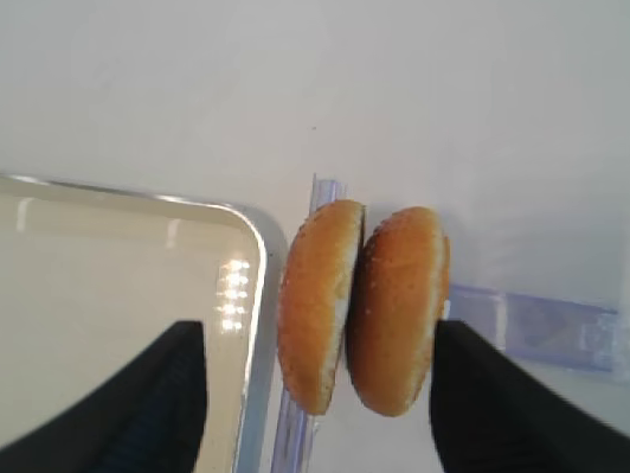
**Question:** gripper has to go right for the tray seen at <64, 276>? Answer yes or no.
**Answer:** No.

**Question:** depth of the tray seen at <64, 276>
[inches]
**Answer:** Roughly 13.3 inches.

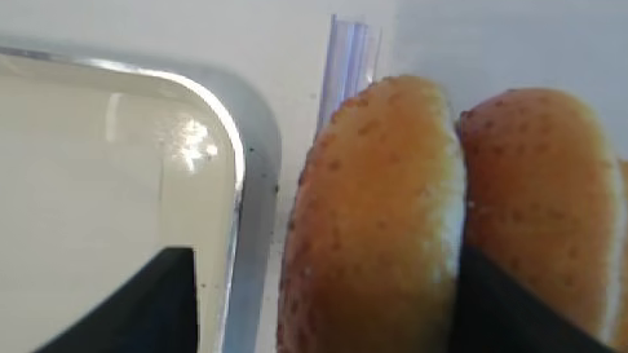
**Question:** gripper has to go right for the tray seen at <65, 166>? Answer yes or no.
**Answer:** No.

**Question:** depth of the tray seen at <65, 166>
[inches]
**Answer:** Roughly 8.5 inches.

